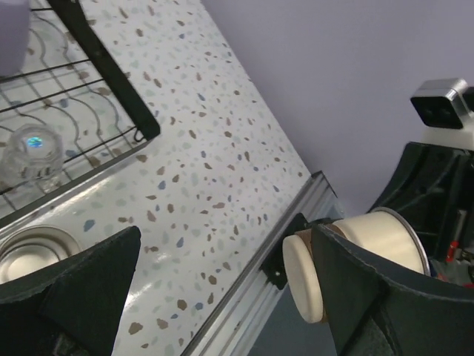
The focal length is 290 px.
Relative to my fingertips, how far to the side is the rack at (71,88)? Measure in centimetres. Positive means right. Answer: -25.1
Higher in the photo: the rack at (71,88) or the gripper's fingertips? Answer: the rack at (71,88)
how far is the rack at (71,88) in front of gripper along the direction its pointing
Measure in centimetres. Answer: 31.8
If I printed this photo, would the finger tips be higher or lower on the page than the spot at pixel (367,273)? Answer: higher
